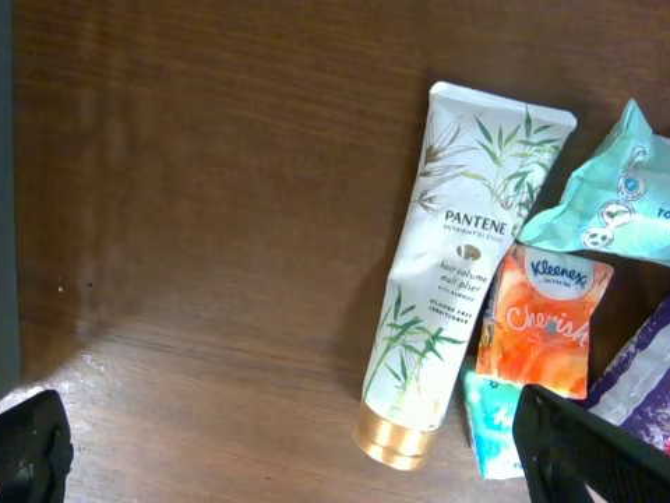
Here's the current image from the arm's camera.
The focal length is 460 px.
> How far laterally do the gripper fingers have to travel to be aligned with the Pantene tube @ (493, 137)?
0.104 meters to the right
> How much more forward travel do the fingers need to be level with the Pantene tube @ (493, 137)?
approximately 0.166 meters
